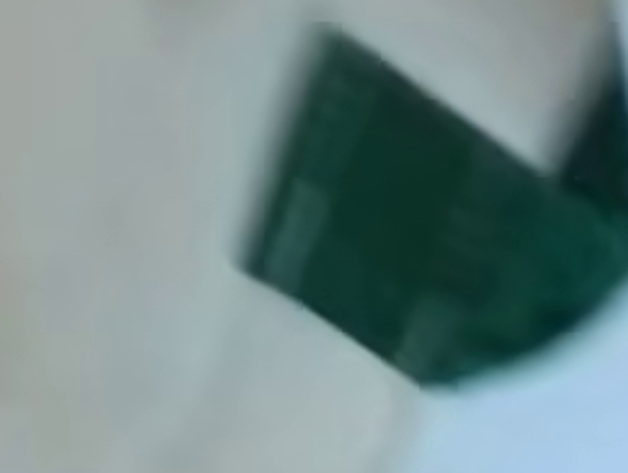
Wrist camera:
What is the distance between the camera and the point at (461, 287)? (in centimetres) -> 22.0 centimetres, roughly.
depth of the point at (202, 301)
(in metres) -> I'd say 0.224 metres.
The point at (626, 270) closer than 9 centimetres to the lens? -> no
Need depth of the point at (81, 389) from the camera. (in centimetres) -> Close to 22.6 centimetres.
